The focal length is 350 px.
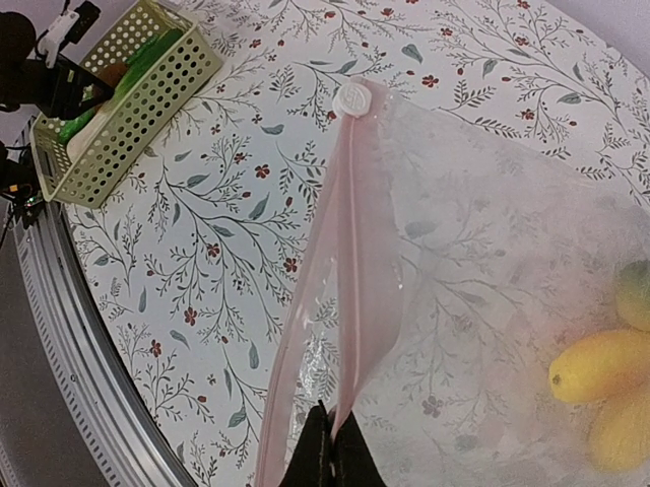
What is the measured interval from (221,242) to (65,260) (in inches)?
11.38

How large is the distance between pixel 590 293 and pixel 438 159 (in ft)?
0.62

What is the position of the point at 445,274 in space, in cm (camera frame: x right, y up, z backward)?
(10.1, -2.8, -28.2)

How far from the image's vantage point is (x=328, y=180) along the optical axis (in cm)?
32.8

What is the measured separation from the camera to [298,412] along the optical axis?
287 millimetres

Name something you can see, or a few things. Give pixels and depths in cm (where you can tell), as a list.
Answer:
- clear bag (488,304)
- basket (122,112): 33.9 cm

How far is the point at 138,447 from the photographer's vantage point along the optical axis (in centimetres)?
31.7

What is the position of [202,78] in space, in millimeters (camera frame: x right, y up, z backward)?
(-160, 211, -395)

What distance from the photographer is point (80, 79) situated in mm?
307

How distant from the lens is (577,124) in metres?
0.27

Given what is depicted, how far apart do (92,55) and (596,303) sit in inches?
28.20

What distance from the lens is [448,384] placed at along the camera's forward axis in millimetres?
261

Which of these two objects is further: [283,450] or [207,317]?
[207,317]

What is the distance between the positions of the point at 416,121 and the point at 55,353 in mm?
567

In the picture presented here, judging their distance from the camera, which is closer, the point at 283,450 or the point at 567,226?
the point at 567,226

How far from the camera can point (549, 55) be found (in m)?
0.30

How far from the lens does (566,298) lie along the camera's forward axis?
0.25 m

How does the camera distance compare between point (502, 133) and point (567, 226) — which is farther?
point (502, 133)
